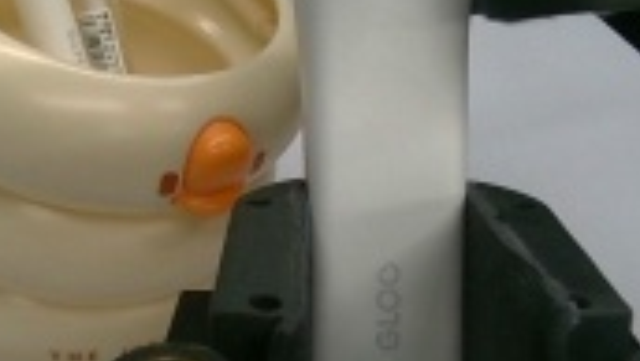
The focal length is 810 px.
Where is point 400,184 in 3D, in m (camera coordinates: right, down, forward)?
(0.009, 0.001, 0.093)

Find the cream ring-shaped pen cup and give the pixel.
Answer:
[76,150]

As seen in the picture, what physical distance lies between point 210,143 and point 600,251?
9.11 inches

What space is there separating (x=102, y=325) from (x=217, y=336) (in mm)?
131

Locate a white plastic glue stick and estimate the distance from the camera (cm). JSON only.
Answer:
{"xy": [385, 173], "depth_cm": 9.3}

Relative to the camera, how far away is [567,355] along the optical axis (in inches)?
2.84

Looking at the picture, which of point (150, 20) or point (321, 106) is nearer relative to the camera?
point (321, 106)

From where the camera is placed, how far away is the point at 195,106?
0.165 metres

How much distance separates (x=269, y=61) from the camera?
182 millimetres

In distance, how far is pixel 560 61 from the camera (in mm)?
461

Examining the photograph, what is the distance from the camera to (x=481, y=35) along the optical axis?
44.9 centimetres

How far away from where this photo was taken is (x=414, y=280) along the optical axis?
0.317 ft

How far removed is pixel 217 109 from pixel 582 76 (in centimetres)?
33.9

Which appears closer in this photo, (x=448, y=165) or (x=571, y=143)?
(x=448, y=165)

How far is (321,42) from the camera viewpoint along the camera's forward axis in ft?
0.303

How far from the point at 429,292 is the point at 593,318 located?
0.093ft

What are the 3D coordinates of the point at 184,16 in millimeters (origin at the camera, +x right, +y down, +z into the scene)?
(-38, -46, 233)

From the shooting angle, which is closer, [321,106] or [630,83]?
[321,106]

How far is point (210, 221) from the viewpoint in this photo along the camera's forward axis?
0.189 metres
